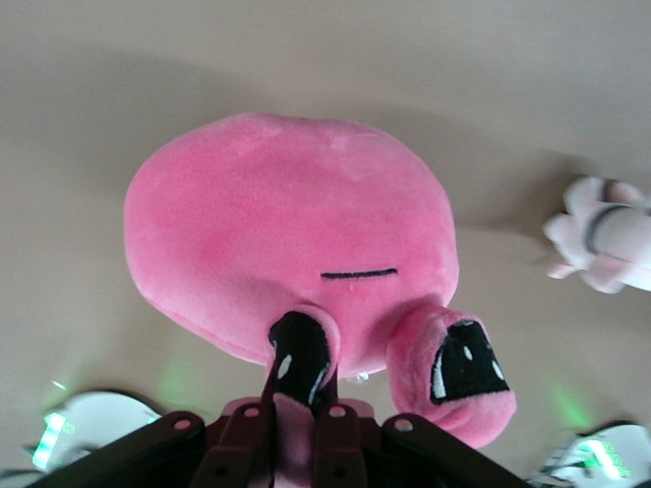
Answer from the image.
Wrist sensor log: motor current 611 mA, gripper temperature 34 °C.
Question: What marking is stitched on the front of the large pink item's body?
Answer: A short black line

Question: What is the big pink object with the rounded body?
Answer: It is a soft plush toy with stalk-like eyes.

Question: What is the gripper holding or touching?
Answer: An eye stalk of the pink plush toy

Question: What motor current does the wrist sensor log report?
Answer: The log reports a motor current of 611 mA.

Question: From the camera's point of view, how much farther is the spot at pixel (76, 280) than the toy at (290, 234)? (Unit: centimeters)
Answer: 32.5cm

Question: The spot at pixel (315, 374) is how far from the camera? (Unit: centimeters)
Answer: 13.9cm

